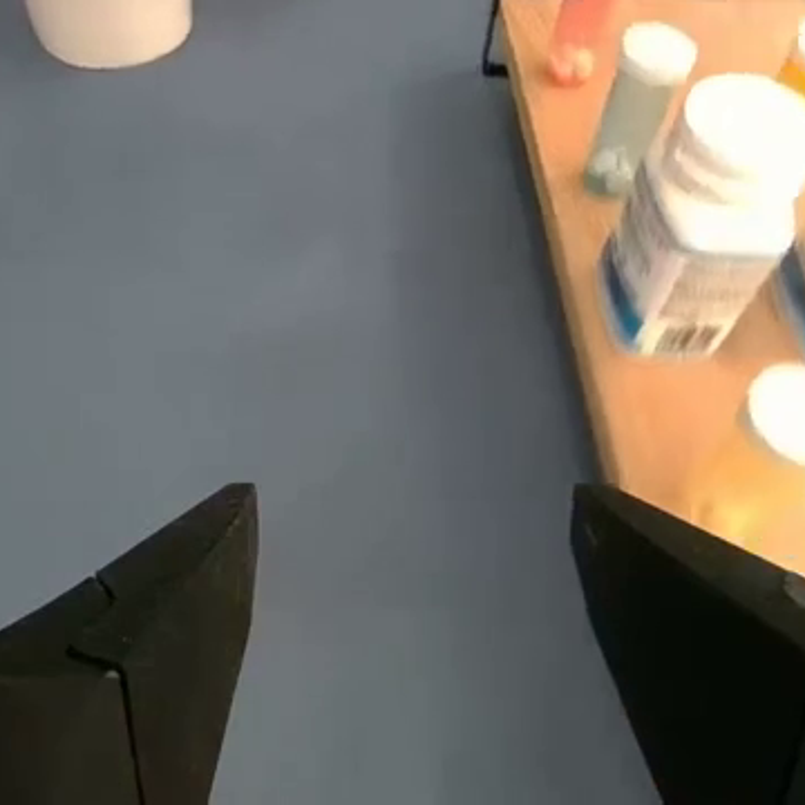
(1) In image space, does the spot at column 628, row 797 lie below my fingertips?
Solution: yes
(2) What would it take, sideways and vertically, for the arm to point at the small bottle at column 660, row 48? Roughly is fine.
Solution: 0.10 metres to the right, 0.08 metres up
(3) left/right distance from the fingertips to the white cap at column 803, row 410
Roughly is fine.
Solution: 0.10 metres to the right
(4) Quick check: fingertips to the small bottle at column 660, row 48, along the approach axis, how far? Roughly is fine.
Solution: 0.19 metres
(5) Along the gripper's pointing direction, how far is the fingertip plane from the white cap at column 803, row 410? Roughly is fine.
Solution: 0.07 metres
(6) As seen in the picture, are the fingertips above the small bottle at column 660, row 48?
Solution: no
